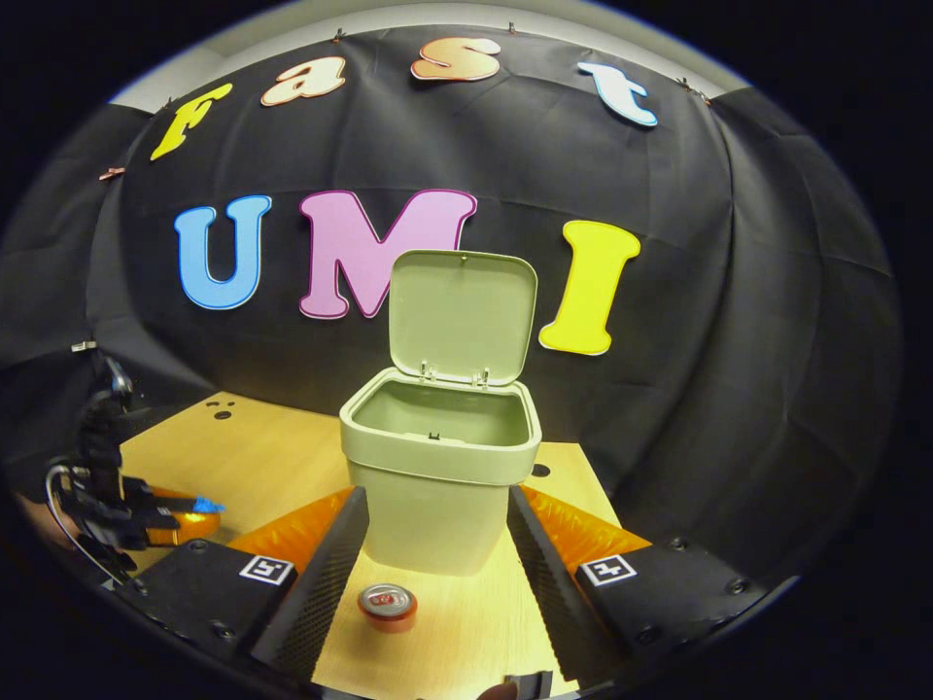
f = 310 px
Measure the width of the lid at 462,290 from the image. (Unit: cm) 19.2cm.
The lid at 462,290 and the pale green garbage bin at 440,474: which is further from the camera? The lid.
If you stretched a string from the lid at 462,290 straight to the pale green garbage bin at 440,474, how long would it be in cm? 25.8cm.
